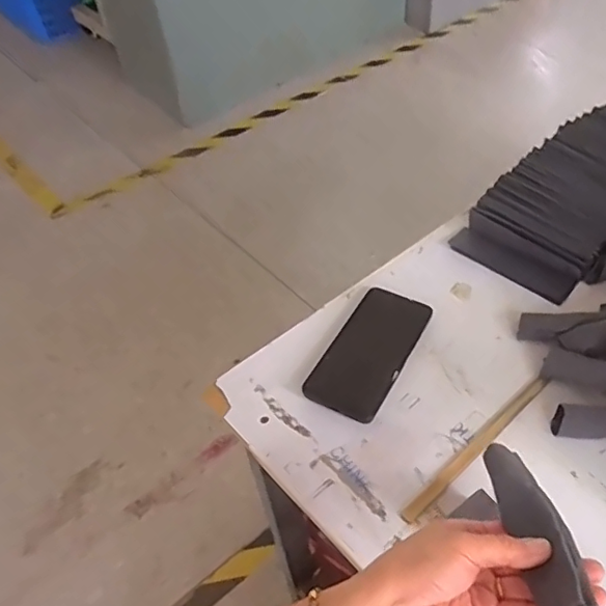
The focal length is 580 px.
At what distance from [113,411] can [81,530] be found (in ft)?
1.173

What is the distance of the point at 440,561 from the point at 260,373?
31.4 cm

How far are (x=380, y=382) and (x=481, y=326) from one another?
14.0 centimetres

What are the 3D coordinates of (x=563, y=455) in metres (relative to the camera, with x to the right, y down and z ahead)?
(0.247, 0.144, 0.516)

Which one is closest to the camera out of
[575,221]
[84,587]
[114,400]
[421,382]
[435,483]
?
[435,483]

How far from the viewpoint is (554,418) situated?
0.529 m

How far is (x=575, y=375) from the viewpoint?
54.8 cm

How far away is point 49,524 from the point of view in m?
1.392

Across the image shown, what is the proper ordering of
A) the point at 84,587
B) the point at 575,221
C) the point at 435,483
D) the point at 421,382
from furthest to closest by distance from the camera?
the point at 84,587
the point at 575,221
the point at 421,382
the point at 435,483

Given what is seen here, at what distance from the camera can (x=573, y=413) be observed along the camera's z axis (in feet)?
1.711

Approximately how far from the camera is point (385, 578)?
1.118ft

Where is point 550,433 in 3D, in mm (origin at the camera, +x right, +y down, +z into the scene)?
(240, 127, 532)

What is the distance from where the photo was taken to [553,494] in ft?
1.616

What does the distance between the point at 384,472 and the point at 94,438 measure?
50.92 inches

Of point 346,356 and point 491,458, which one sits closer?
point 491,458

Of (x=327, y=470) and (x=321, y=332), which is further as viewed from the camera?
(x=321, y=332)

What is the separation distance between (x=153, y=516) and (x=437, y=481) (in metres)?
0.993

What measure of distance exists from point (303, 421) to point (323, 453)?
0.040 meters

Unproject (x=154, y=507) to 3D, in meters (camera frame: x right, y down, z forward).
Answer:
(-0.332, 0.470, 1.335)

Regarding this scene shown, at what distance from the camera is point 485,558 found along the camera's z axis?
0.343m

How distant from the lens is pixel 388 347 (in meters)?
0.607

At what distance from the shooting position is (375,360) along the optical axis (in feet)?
1.956

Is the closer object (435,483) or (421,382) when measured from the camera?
(435,483)
